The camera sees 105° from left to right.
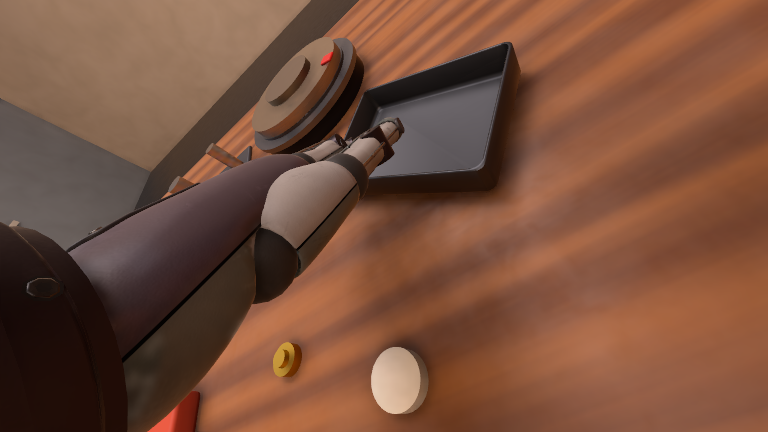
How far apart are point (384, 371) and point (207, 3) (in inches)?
205.13

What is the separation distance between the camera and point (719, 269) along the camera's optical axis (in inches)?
5.12

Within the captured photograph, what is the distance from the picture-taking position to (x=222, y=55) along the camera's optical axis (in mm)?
4333

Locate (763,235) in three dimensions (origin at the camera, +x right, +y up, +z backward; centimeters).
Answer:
(16.2, -0.8, -12.7)

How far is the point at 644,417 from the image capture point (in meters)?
0.123

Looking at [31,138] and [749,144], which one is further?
[31,138]

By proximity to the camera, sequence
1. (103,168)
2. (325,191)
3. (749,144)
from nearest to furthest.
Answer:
(325,191) → (749,144) → (103,168)

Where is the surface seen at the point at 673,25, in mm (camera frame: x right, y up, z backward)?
(186, 122, -191)

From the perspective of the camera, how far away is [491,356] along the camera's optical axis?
16.6cm

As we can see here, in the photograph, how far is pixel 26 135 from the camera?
4.078 m

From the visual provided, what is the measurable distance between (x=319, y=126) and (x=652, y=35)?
0.324 meters

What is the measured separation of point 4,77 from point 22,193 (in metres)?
1.650

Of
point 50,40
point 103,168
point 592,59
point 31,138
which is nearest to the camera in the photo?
point 592,59

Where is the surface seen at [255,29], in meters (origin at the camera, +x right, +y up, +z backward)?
(-1.815, 2.634, -4.204)

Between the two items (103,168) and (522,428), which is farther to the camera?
(103,168)

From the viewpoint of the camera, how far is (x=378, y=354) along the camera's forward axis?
0.208 metres

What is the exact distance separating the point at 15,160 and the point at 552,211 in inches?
239.73

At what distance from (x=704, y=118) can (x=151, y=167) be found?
674.7 cm

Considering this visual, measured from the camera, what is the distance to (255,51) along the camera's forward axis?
4.396m

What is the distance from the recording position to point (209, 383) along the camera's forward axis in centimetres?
30.5

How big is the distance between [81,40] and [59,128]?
150.8 cm

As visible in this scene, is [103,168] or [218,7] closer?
[218,7]

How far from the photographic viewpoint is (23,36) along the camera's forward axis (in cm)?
368.7
